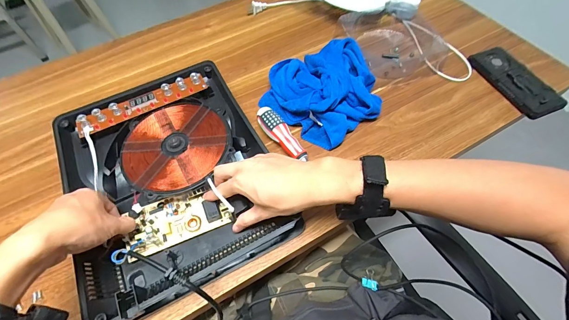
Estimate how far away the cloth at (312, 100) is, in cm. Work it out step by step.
Edge pixels: (258, 106), (363, 54)
Physical span ≈ 20.7 cm
Apparent span = √((363 - 258)² + (106 - 54)²) = 117 px
Focal length ≈ 300 px
Depth = focal length · physical span / apparent span = 300 · 20.7 / 117 = 53.1 cm
